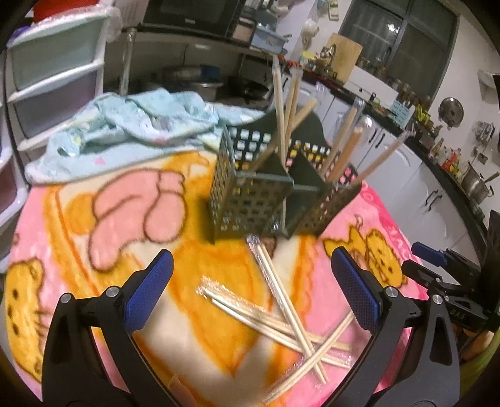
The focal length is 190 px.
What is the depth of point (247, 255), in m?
0.232
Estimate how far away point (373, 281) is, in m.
0.074
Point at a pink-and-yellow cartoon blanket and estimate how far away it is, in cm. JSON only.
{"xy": [144, 216], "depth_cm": 22.0}
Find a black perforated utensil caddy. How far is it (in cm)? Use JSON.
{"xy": [243, 201], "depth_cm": 19.2}
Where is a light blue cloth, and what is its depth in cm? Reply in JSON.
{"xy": [117, 132], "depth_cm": 26.7}
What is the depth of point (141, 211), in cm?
22.4
